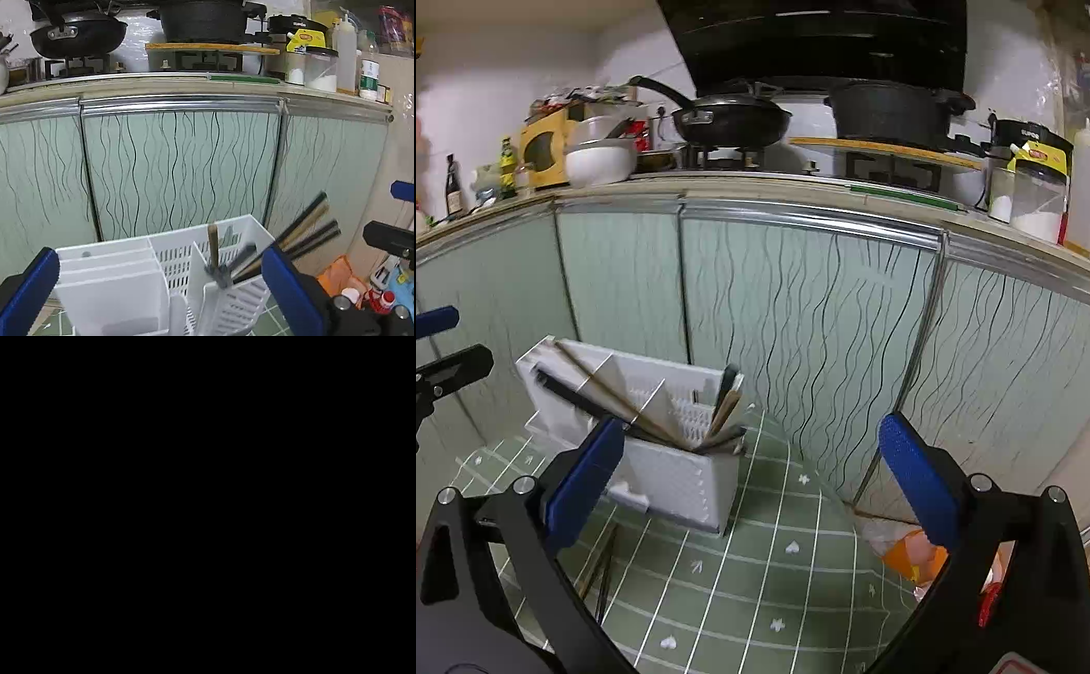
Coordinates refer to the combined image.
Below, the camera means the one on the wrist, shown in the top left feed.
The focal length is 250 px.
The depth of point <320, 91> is 58 cm.
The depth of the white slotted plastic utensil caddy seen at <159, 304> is 22 cm.
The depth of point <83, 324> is 20 cm.
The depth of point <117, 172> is 54 cm.
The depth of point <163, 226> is 62 cm.
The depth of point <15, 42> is 77 cm.
